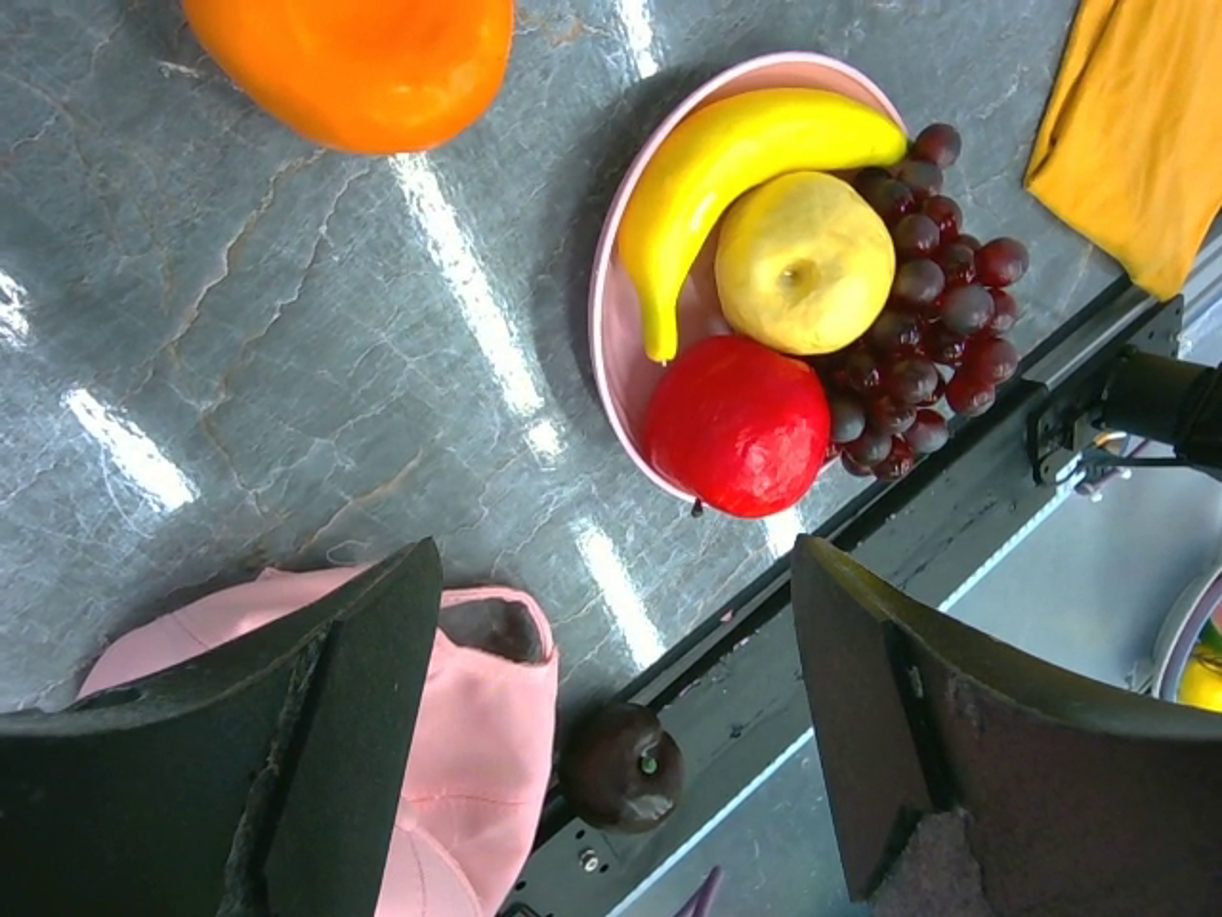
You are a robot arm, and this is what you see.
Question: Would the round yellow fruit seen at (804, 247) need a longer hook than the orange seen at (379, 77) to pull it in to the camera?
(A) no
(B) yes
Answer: B

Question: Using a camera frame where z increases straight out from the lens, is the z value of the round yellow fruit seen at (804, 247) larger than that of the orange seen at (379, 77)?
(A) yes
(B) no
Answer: A

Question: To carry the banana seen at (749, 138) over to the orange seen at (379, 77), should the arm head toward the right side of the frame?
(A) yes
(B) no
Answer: B

